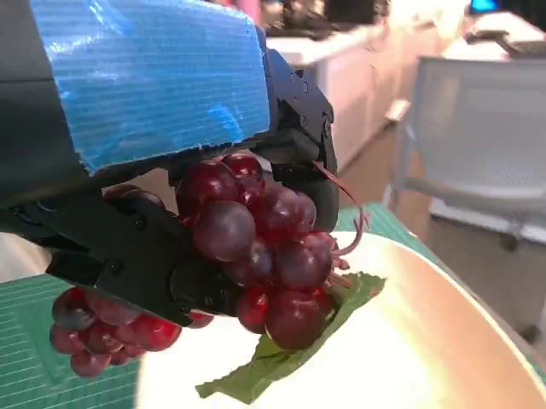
Need depth of the spot at pixel x=391, y=262 from the camera. Answer in millimeters. Leave out the unit. 305
Estimate the distance between the camera and the spot at pixel x=386, y=134. Answer in millimeters. Leave out the unit. 2572
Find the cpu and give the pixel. Not visible.
How far are the spot at pixel x=375, y=101 and the plate at x=409, y=341 from each other? Answer in millimeters. Leave out the unit. 2153
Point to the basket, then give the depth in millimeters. Can't see any basket.
